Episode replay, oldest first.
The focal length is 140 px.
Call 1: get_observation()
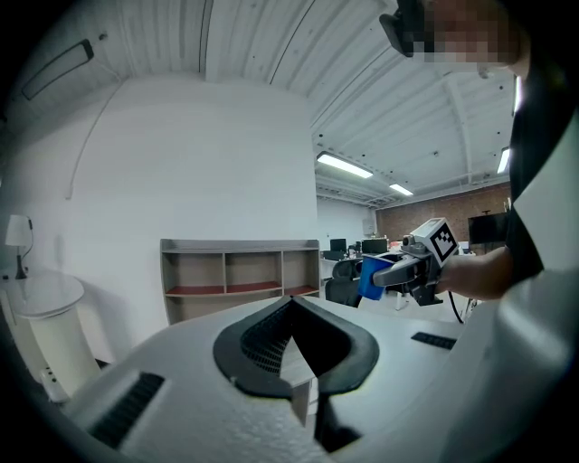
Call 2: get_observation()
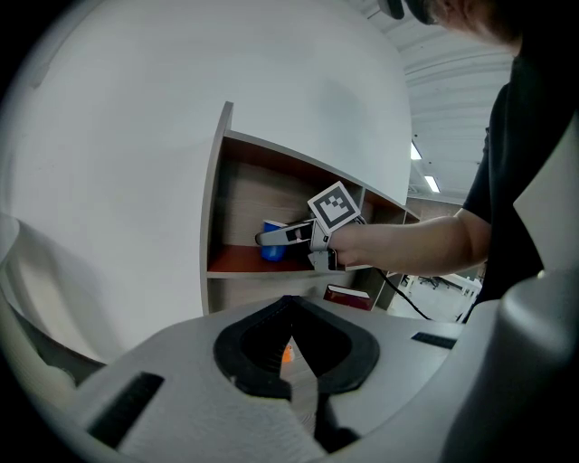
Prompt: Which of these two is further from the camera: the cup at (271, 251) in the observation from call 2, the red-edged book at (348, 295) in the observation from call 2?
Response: The red-edged book

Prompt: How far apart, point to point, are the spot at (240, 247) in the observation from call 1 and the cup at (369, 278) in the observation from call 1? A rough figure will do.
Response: About 713 millimetres

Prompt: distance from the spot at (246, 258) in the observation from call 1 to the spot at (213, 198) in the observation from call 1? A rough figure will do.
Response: About 416 millimetres

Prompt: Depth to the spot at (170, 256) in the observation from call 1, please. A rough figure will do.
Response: About 599 millimetres

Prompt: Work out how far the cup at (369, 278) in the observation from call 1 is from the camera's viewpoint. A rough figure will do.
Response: About 212 millimetres

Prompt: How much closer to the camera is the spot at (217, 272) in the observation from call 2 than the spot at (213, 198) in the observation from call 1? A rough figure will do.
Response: 551 millimetres

